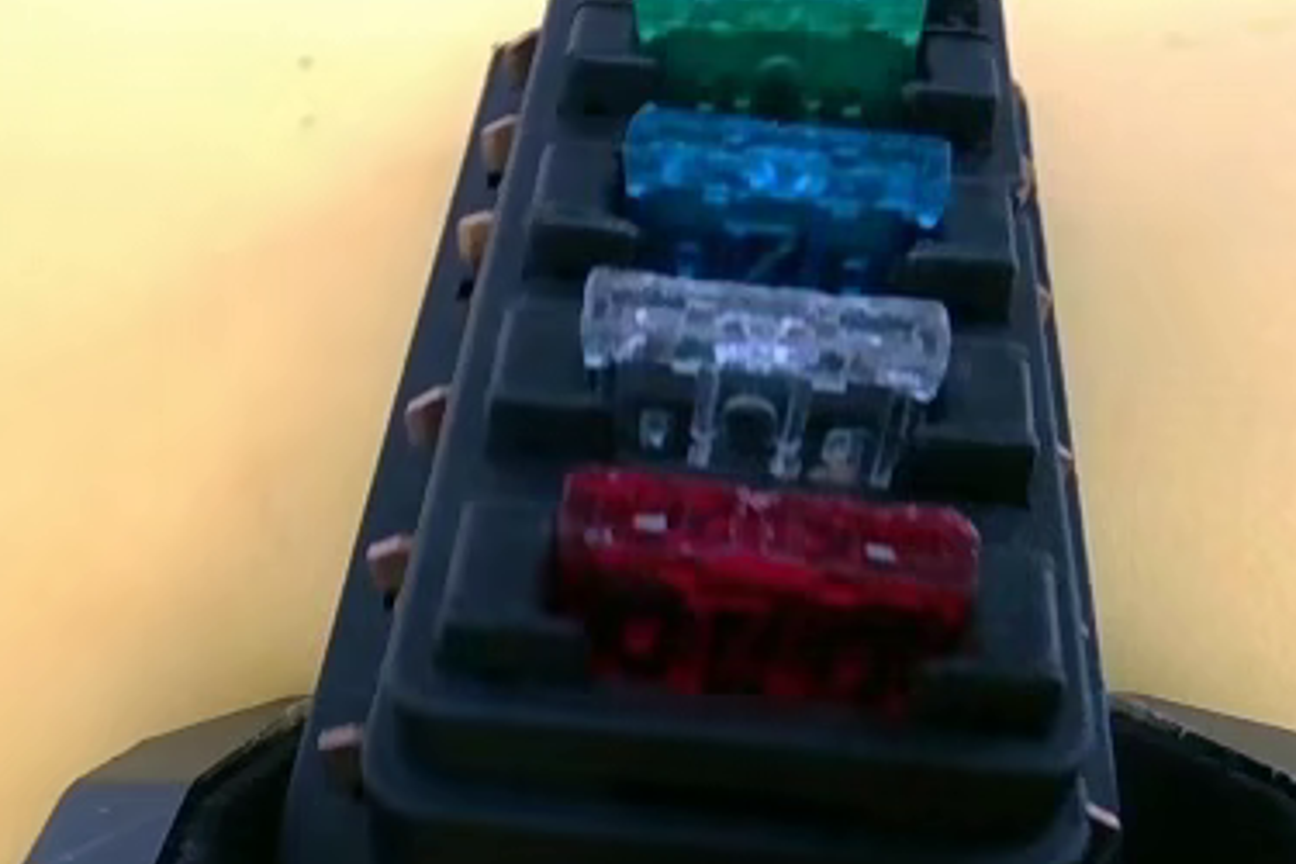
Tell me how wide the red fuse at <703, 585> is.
Roughly 0.011m.
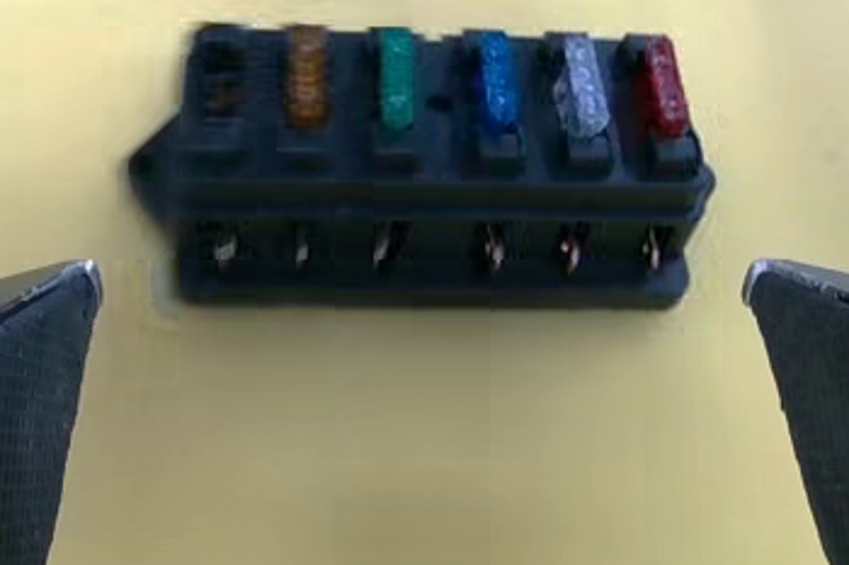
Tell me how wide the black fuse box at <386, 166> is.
Roughly 0.048m.
